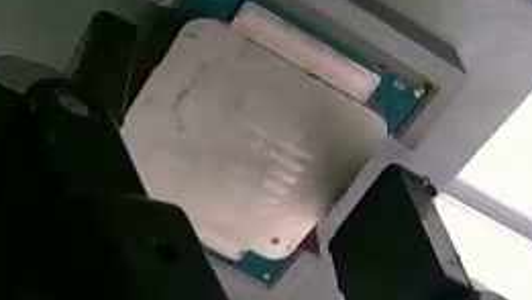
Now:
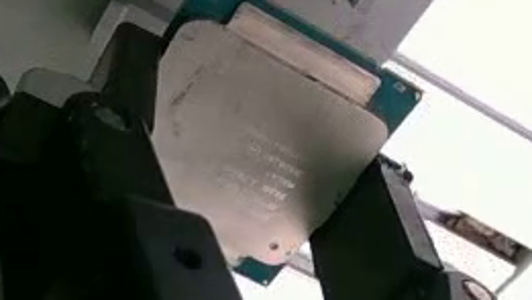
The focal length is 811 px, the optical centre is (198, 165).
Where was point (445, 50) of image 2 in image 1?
[514, 179]
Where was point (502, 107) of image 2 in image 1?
out of view
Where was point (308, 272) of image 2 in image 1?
out of view
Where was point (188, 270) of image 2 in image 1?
on the gripper
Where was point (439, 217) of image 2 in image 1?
out of view
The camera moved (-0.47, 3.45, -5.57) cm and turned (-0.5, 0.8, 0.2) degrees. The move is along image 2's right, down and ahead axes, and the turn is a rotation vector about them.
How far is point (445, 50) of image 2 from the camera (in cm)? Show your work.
Same point in image 1: (514, 179)
Lens distortion: small
With the camera's turn undone = (514, 179) rotated by (0.5, -0.8, -0.2) degrees = (501, 171)
Disparity in y = 171 - 50 = 121 px
Pixels from centre = 171 - 165 = 6 px
Depth = (focal length * move down - pixels from centre * move ahead) / disparity = (811 * 3.45 - 6 * (-5.57)) / 121 = (2797.95 - (-33.42)) / 121 = 2831.37 / 121 = 23.4 cm
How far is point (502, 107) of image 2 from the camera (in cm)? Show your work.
Same point in image 1: out of view, so can't triangulate
Depth ~ 24.1 cm
